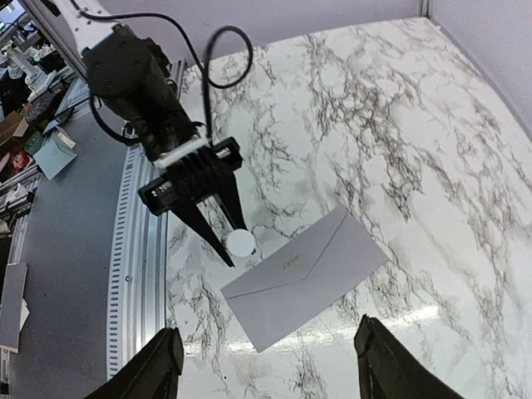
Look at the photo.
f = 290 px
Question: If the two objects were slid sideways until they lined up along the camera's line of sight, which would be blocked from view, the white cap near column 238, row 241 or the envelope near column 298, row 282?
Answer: The envelope.

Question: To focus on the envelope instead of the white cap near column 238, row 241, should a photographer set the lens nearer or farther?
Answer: Farther.

